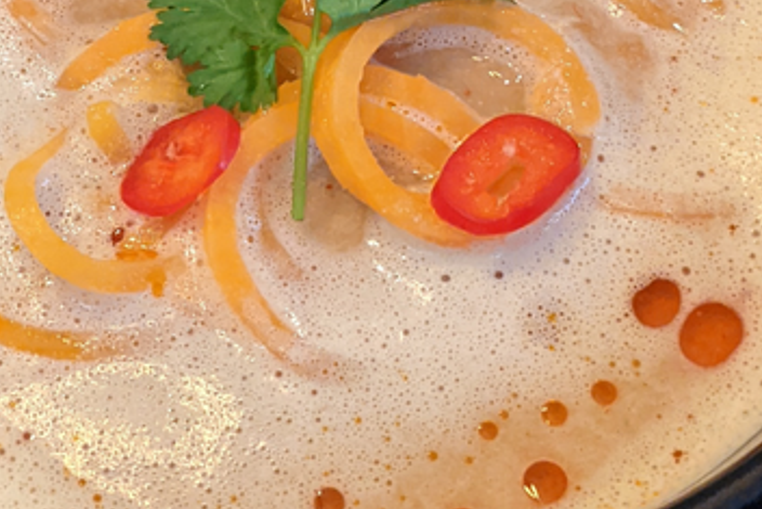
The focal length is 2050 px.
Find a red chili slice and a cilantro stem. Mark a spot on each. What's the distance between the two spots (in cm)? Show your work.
Red chili slice: pixel (505, 174), depth ≈ 29.0 cm
Cilantro stem: pixel (308, 96), depth ≈ 29.1 cm
Difference across the image ≈ 3.0 cm
Depth difference = 29.1 - 29.0 = 0.1 cm
Straight-line distance = √(difference across the image² + depth difference²) = √(3.0² + 0.1²) = 3.0 cm
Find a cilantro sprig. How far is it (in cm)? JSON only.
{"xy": [252, 1], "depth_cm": 29.5}
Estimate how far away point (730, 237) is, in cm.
29.7
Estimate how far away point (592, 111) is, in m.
0.303
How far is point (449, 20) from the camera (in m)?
0.308
